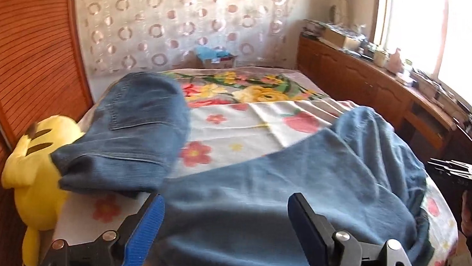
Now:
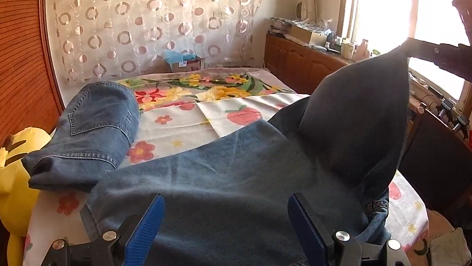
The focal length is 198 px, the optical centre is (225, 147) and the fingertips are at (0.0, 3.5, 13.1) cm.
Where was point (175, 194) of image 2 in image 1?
[256, 209]
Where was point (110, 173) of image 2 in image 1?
[174, 182]
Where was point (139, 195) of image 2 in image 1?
[216, 211]
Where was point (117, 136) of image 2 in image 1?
[170, 135]
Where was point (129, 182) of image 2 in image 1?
[199, 194]
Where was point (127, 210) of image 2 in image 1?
[202, 228]
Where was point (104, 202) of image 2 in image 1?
[172, 217]
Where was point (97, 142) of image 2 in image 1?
[150, 141]
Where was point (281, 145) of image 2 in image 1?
[347, 158]
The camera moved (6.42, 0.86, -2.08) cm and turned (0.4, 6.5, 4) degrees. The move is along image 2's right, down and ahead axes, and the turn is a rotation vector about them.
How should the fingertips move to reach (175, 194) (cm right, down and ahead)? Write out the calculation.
Same point in image 1: (256, 209)
Lens distortion: small
Corrected for the turn = (256, 209) rotated by (-0.4, -6.5, -4) degrees = (238, 208)
Disparity in x = 238 − 175 = 63 px
Pixels from centre = 238 − 225 = 13 px
Depth = (focal length × move right − pixels from centre × move ahead) ÷ disparity = (198 × 6.42 − 13 × (-2.08)) ÷ 63 = (1271.16 − (-27.04)) ÷ 63 = 1298.2 ÷ 63 = 20.6 cm
Right of the camera ≈ -5.5 cm
Down from the camera ≈ 5.1 cm
From the fingertips = (right, down, depth) − fingertips = (-5.5, 5.1, 20.6) − (0.0, 3.5, 13.1) = (-5.5, 1.6, 7.5) cm
If I closed now, would that point be between the fingertips? no
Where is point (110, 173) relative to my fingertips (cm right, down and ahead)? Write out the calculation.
Same point in image 1: (174, 182)
Lens distortion: too large to triangulate
Depth by eye ≈ 20.0 cm
Right of the camera ≈ -13.3 cm
Down from the camera ≈ 3.1 cm
From the fingertips = (right, down, depth) − fingertips = (-13.3, 3.1, 20.0) − (0.0, 3.5, 13.1) = (-13.3, -0.4, 6.9) cm
If I closed now, would that point be between the fingertips? no
